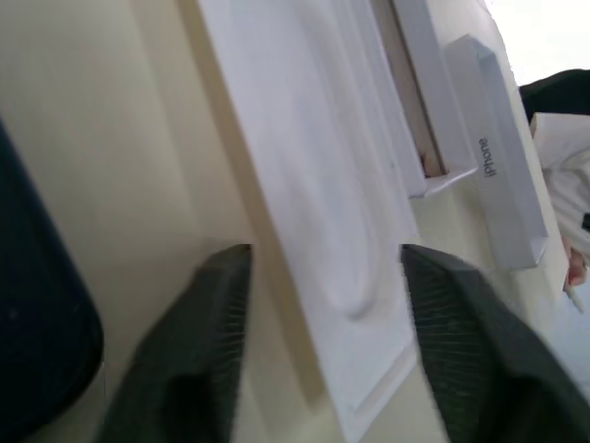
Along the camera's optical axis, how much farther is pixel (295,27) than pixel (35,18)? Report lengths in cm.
6.6
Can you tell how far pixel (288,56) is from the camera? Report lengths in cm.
13.7
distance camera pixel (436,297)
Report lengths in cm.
8.0
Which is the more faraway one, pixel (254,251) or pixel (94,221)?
pixel (254,251)
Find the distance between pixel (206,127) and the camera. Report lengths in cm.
10.5
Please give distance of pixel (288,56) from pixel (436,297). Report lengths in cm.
9.9
